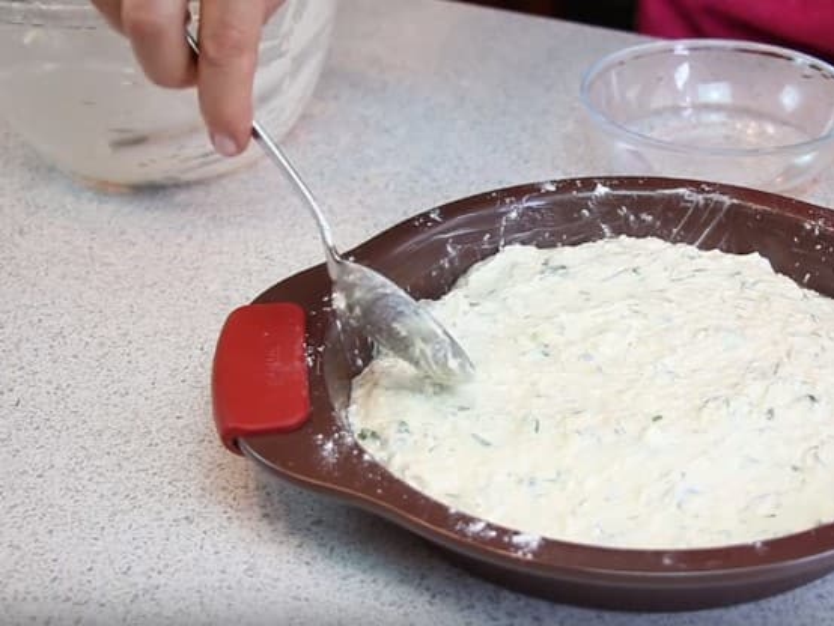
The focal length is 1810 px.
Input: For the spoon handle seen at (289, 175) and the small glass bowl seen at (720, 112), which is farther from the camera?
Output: The farther one is the small glass bowl.
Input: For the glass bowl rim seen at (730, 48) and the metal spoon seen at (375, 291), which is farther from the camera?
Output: The farther one is the glass bowl rim.
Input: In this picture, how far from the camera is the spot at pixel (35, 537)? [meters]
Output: Roughly 0.621 m.
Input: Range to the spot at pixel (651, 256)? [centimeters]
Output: The depth is 71.9 cm.
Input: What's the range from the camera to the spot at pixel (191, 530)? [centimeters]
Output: Somewhere near 62.4 cm.
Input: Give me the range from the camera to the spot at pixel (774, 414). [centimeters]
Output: Roughly 63.1 cm from the viewpoint.
